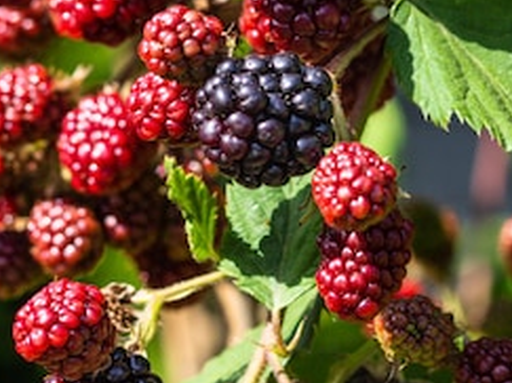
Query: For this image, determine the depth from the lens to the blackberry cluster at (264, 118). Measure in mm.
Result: 319 mm
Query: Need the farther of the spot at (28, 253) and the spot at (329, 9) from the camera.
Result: the spot at (28, 253)
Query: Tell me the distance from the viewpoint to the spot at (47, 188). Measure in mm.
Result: 393 mm
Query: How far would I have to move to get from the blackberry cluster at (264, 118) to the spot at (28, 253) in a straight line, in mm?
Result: 82 mm
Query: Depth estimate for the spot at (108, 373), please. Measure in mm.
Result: 331 mm
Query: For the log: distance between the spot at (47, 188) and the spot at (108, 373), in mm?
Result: 67 mm
